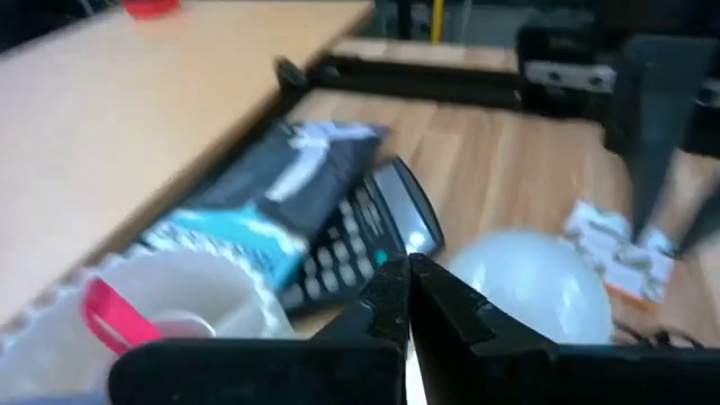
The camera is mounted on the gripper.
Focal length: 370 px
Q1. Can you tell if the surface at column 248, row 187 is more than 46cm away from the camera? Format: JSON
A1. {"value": false}

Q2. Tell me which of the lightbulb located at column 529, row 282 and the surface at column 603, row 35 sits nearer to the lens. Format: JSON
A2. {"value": "lightbulb located at column 529, row 282"}

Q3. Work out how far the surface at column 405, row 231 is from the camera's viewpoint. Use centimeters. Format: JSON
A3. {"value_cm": 28.1}

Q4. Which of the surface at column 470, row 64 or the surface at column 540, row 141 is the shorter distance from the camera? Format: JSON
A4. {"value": "surface at column 540, row 141"}

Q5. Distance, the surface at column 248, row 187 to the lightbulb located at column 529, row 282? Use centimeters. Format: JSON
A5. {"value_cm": 29.2}

